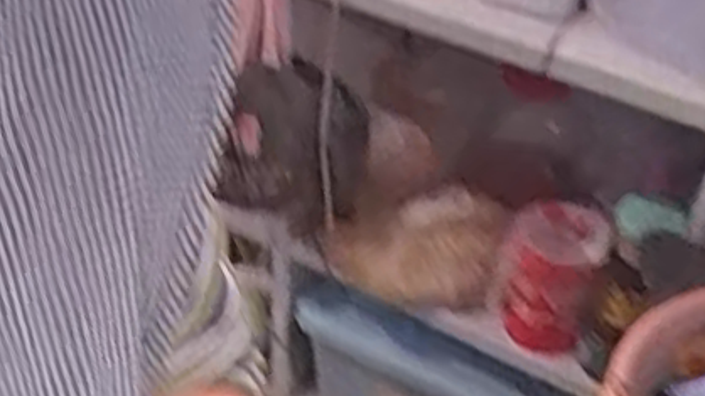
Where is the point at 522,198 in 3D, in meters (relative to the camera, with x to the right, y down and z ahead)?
(0.221, 0.000, 1.335)

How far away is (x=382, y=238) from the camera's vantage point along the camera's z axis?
4.031ft

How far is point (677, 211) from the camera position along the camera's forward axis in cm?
102.2

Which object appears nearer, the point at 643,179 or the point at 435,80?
the point at 643,179

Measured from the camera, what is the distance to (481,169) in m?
1.403

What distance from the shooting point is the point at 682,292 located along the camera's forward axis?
3.148ft

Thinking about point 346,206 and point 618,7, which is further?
point 346,206

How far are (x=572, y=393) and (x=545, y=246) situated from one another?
0.775 feet

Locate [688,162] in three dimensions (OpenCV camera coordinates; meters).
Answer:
(0.318, -0.033, 0.976)

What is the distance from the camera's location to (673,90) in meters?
0.917

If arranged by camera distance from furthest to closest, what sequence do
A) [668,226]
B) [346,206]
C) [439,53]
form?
[439,53] → [346,206] → [668,226]

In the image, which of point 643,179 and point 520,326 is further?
point 520,326

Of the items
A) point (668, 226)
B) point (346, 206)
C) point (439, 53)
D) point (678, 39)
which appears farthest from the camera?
point (439, 53)

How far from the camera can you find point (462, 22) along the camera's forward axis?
40.43 inches

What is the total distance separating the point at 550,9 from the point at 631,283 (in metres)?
0.314

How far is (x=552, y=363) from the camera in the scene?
4.180ft

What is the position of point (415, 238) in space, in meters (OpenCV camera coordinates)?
(0.079, 0.050, 1.267)

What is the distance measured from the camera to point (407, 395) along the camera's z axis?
1.454 m

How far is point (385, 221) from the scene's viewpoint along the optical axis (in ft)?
4.030

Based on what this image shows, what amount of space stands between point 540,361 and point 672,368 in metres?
0.380

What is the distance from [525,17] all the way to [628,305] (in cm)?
34.1

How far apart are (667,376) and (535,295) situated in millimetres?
271

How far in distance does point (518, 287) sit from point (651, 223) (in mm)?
205
